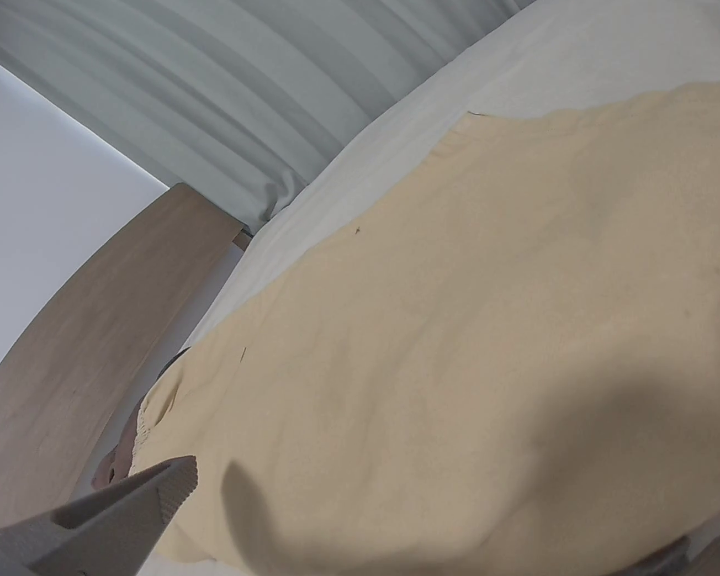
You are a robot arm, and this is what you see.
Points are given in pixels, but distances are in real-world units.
Give me the direct distance from the spot at [388, 109] to the spot at [160, 276]. Roughly is fine.
=> Around 1.03 meters.
Could you check which is nearer to the camera, the spot at [271, 218] or the spot at [343, 206]?
=> Closer: the spot at [343, 206]
The spot at [271, 218] and the spot at [271, 139]: distance? Roughly is fine.
=> Roughly 0.35 meters in a straight line.
Depth estimate for the spot at [271, 139], please. Roughly is fine.
=> 1.04 meters or so.
Give me the range from the camera to the spot at [104, 99]. Roughly is fine.
=> Estimated at 0.84 meters.
The spot at [388, 109] or the spot at [148, 374], farther from camera?
=> The spot at [388, 109], it's more distant.
I'd like the distance from the camera to the spot at [160, 276]. Roughly is fine.
=> Close to 0.93 meters.
how far between the spot at [148, 374] and the spot at [104, 99]
Roughly is fine.
=> My estimate is 1.22 meters.
